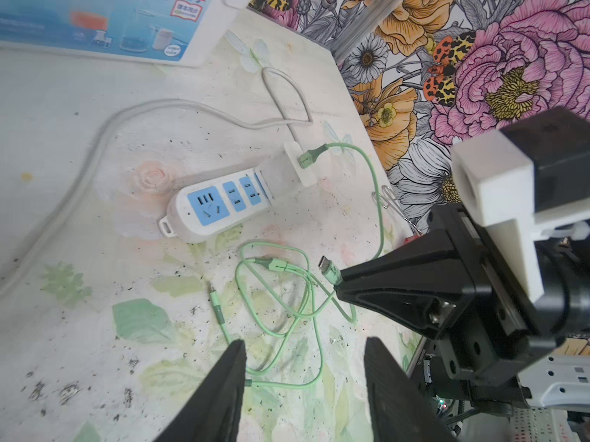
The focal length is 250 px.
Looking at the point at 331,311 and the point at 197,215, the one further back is the point at 331,311.
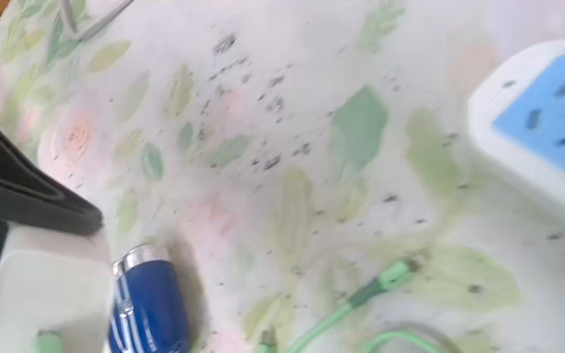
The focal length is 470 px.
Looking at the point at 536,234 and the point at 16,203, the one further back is the point at 536,234.
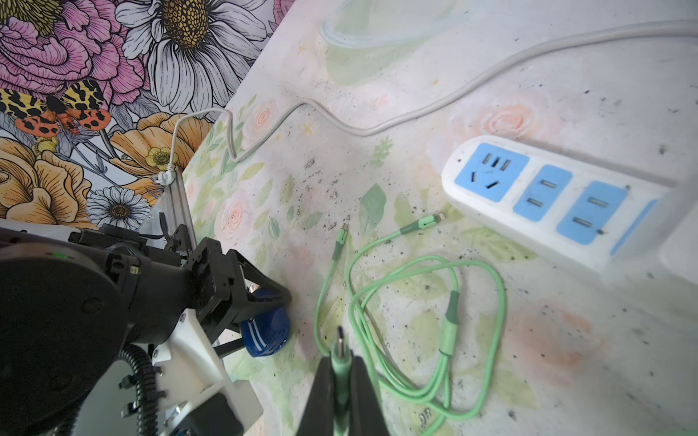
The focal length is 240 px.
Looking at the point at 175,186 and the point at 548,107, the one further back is the point at 175,186.
